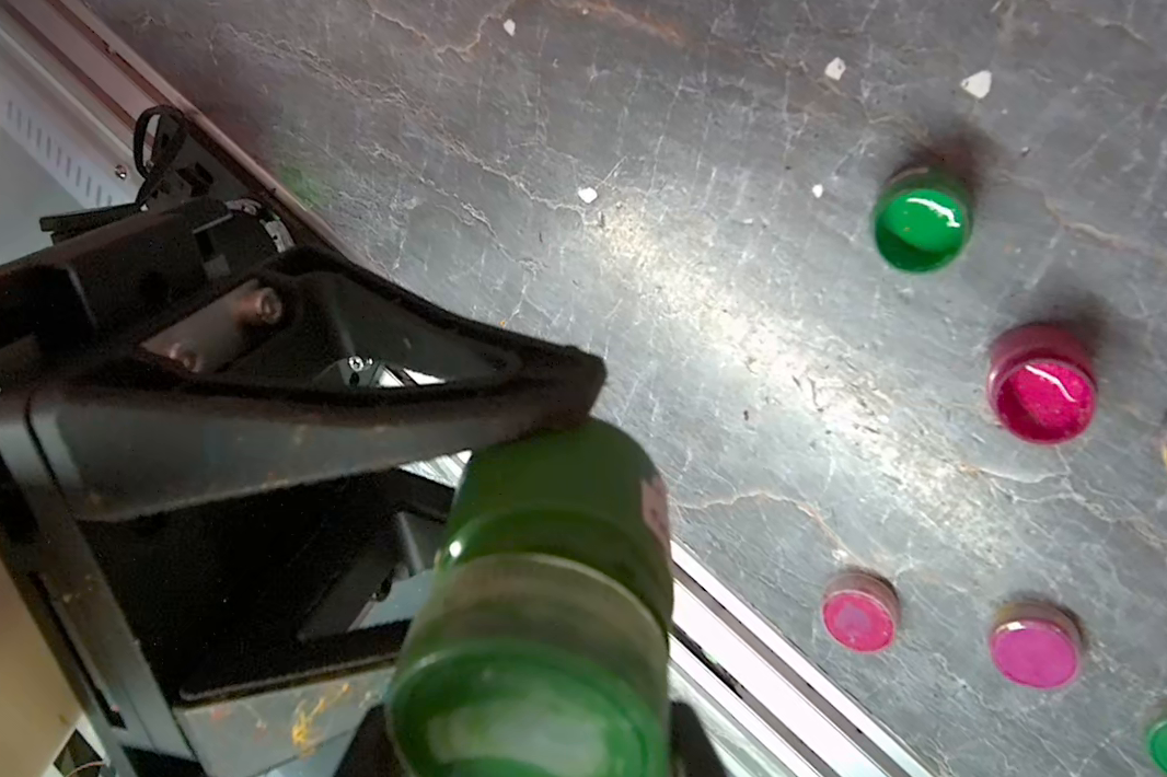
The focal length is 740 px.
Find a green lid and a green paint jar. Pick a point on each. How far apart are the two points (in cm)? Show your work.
Green lid: at (924, 204), depth ~ 25.5 cm
Green paint jar: at (530, 669), depth ~ 7.9 cm
Gap across the image ~ 15.5 cm
Depth gap = 25.5 - 7.9 = 17.6 cm
Distance = sqrt(gap across the image**2 + depth gap**2) = sqrt(15.5**2 + 17.6**2) = 23.5 cm
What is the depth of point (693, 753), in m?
0.084
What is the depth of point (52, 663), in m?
0.133
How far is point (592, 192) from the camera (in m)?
0.345
